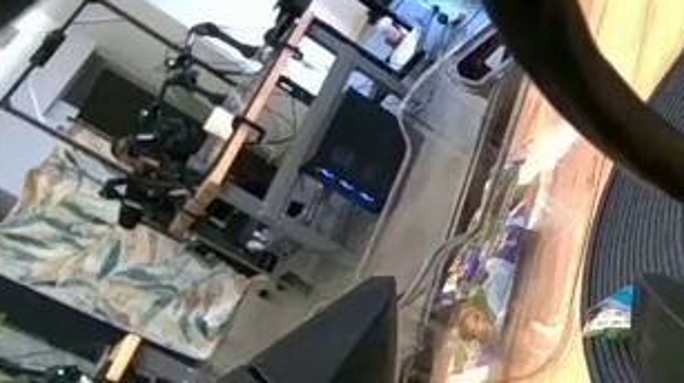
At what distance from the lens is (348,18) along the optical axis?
418.8 centimetres

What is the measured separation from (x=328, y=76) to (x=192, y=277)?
4.191ft

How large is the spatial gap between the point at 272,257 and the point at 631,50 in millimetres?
3269

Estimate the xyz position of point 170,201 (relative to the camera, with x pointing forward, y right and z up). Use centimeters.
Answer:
(364.9, -80.6, -4.7)

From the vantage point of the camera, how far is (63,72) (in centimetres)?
400.2

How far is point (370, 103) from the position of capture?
145.63 inches

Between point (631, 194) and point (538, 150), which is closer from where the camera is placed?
point (631, 194)

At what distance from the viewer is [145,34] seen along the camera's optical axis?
408.7cm

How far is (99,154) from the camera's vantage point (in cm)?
378.2

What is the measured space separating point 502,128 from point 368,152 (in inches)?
116.36

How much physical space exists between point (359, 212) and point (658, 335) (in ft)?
12.17

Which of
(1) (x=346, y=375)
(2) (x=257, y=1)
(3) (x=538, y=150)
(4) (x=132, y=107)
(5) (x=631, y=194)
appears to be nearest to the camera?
(1) (x=346, y=375)

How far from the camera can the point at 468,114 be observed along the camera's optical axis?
2.489 feet

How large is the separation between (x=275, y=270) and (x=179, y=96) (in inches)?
39.62

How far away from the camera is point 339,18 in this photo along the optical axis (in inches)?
164.50

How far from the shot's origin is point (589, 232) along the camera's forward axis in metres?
0.46

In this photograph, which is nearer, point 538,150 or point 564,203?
point 564,203

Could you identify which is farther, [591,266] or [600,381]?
[591,266]

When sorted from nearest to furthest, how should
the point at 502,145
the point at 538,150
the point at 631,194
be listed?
the point at 631,194
the point at 538,150
the point at 502,145

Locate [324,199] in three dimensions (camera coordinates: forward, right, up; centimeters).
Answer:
(385.5, -7.7, -4.0)

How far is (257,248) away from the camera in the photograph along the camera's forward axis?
146.75 inches

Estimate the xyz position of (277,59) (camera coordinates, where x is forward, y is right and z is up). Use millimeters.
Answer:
(3716, -308, 668)

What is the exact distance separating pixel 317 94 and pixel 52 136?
1.38 metres
